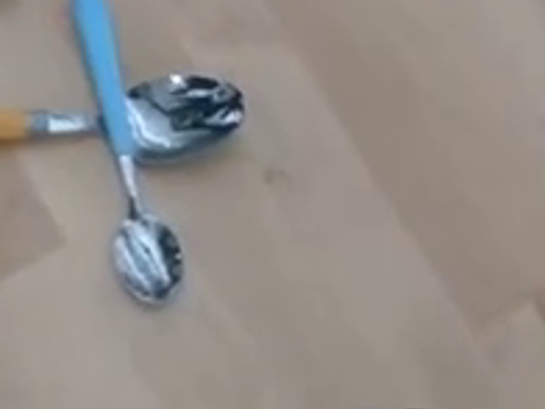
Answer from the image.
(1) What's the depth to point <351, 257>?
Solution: ~41.8 centimetres
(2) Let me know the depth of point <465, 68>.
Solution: ~45.9 centimetres
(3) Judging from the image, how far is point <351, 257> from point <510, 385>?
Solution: ~9.5 centimetres
